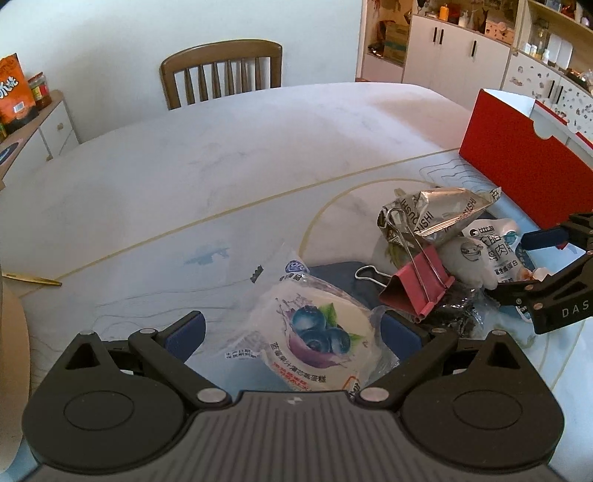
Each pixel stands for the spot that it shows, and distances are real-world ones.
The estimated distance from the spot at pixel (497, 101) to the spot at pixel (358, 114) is 21.8 cm.
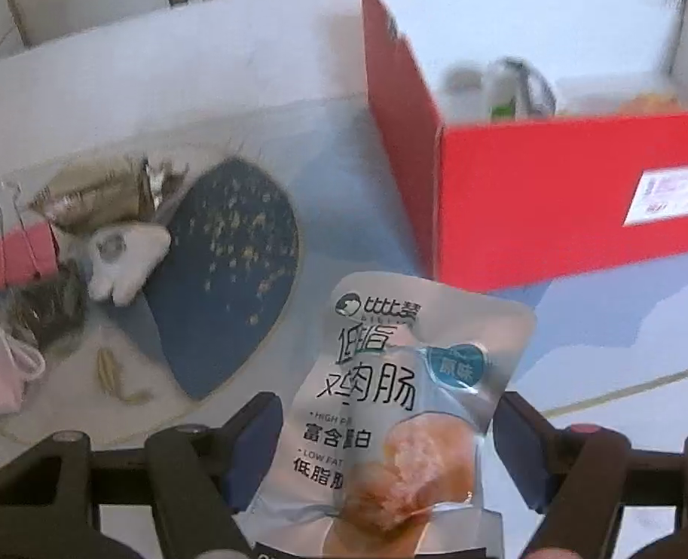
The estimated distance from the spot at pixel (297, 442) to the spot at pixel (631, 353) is 19.8 cm.
